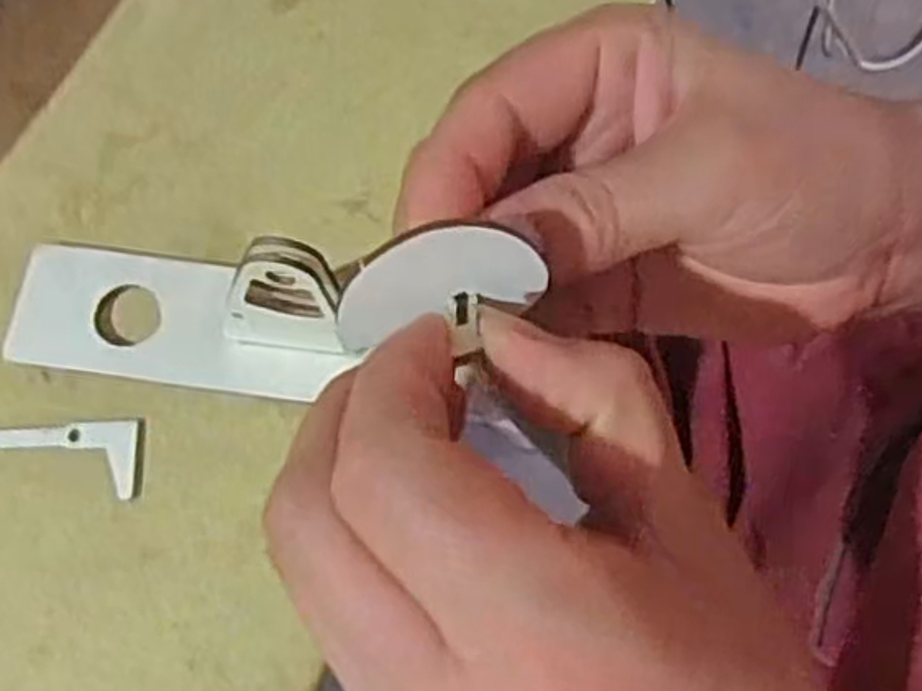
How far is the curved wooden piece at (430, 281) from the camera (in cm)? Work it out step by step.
Opposite edges: (336, 323), (547, 265)
Actual size ≈ 4.5 cm
Size in the image = √((547 − 336)² + (323 − 265)²) = 219 px
Focal length ≈ 1040 px
Distance from the camera = focal length × actual size ÷ size in the image = 1040 × 4.5 ÷ 219 = 21.4 cm
